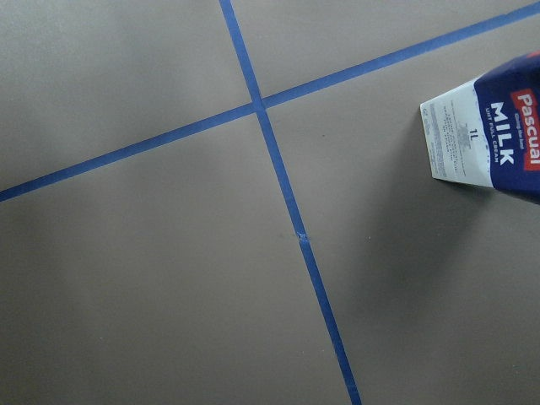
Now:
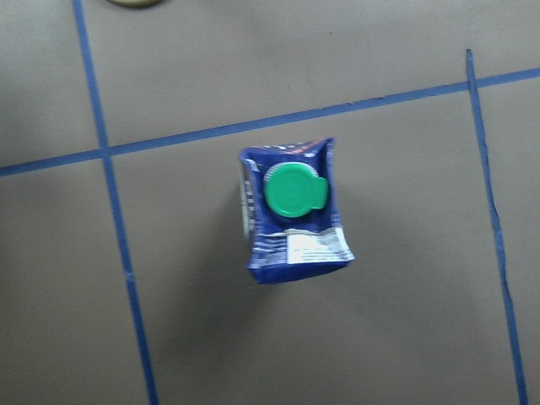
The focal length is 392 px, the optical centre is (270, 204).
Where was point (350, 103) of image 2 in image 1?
out of view
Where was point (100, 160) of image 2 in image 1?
[255, 115]
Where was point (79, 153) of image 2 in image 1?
[231, 110]
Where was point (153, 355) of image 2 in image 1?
[338, 318]
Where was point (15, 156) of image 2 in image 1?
[163, 124]
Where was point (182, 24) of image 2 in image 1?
out of view
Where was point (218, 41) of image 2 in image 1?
out of view
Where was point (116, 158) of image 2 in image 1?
[272, 110]
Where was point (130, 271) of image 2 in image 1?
[302, 232]
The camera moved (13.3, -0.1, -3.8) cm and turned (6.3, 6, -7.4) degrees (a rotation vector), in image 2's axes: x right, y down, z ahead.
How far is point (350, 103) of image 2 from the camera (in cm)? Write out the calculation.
In image 1: out of view, so can't triangulate
Depth ~ 41.7 cm
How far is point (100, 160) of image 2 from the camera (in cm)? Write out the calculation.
In image 1: (255, 115)
Lens distortion: small
With the camera's turn undone = (255, 115) rotated by (-6.3, -6, 7.4) degrees = (223, 155)
Disparity in x = 223 - 100 = 123 px
Pixels from centre = 223 - 270 = -47 px
Depth = (focal length * move right - pixels from centre * move ahead) / disparity = (392 * 13.3 - (-47) * (-3.8)) / 123 = (5213.6 - 178.6) / 123 = 5035 / 123 = 40.9 cm
